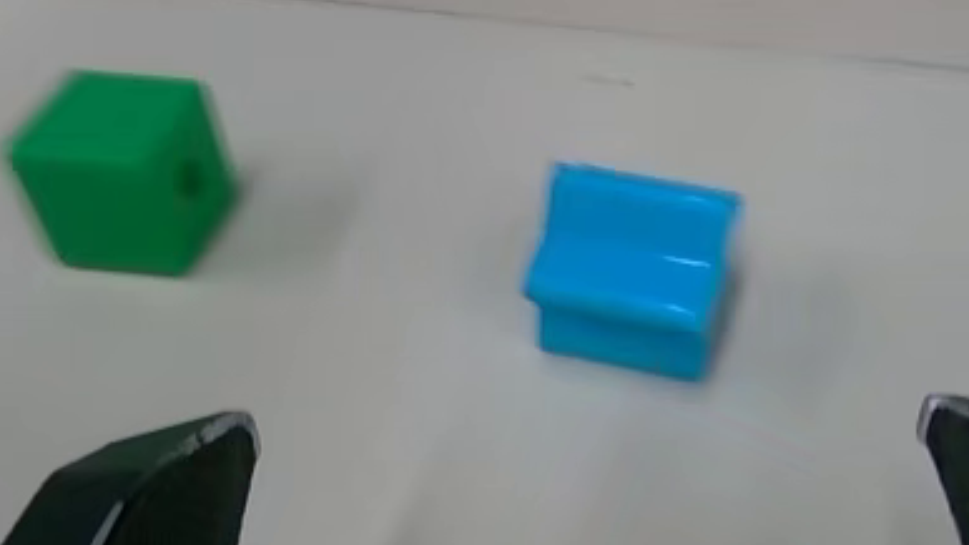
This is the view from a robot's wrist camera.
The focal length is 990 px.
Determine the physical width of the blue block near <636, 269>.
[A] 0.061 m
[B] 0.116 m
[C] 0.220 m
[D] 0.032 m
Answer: [D] 0.032 m
